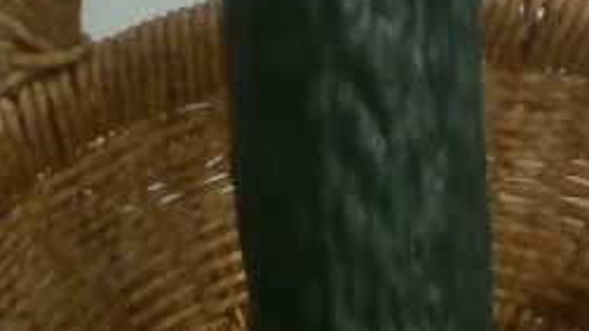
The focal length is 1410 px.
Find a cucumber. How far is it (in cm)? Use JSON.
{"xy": [353, 29], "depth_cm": 15.4}
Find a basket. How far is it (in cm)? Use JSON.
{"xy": [36, 299], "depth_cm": 31.1}
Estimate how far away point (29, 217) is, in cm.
30.0
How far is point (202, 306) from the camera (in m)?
0.33
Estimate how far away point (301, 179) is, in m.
0.16
